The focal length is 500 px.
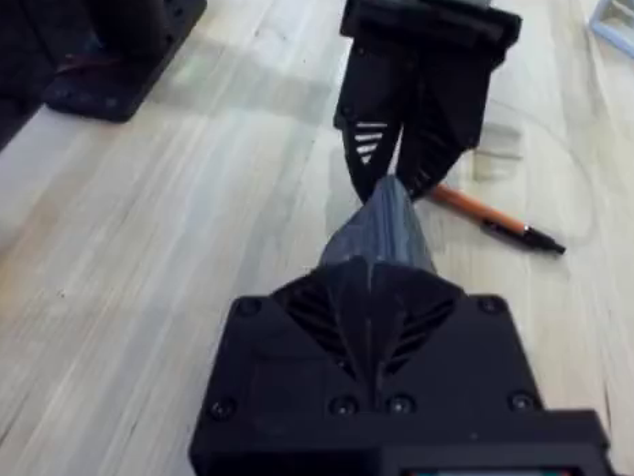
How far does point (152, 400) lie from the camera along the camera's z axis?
0.29 metres

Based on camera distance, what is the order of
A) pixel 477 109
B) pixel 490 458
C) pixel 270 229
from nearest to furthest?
pixel 490 458 → pixel 477 109 → pixel 270 229

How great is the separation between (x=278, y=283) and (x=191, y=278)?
2.24 inches

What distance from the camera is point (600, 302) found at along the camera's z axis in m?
0.34

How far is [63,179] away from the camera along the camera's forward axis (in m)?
0.38

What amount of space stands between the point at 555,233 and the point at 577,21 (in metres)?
0.35

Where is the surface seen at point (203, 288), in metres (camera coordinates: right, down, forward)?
(-0.073, 0.033, 0.335)

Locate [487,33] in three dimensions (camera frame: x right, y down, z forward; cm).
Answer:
(9.8, -11.8, 27.7)

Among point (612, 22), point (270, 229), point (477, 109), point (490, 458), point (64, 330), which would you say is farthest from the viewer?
point (612, 22)

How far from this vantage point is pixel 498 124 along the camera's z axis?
452 mm

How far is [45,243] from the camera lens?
350mm

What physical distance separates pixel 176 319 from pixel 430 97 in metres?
0.21

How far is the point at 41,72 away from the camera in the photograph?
180.0cm

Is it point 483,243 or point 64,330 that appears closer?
point 64,330

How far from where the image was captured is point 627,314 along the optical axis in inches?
13.29

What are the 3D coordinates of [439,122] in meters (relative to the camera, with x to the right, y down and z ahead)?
(0.073, -0.069, 0.290)

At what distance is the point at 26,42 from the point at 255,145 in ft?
6.17

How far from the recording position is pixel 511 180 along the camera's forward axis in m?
0.41

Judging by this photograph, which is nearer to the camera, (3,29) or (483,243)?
(483,243)

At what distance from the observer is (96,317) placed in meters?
0.32

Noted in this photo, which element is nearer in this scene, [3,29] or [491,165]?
[491,165]

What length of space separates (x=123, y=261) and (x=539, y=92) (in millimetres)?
415

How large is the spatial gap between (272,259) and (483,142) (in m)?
0.22
